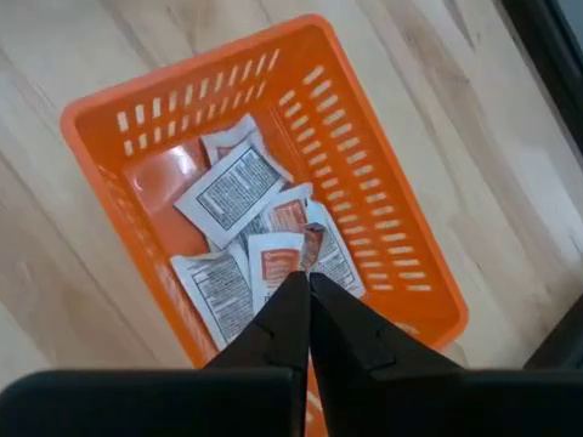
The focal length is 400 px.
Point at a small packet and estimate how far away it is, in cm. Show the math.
Pixel: (211, 273)
Edges: (194, 304), (248, 274)
Size in the image = sqrt((248 - 194)^2 + (304 - 274)^2) = 62 px
True size ≈ 2.9 cm
Distance = focal length * true size / size in the image = 400 * 2.9 / 62 = 18.7 cm
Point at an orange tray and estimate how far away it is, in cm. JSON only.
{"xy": [278, 77], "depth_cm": 18.4}
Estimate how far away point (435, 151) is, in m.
0.24
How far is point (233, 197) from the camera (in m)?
0.19
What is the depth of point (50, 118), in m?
0.17
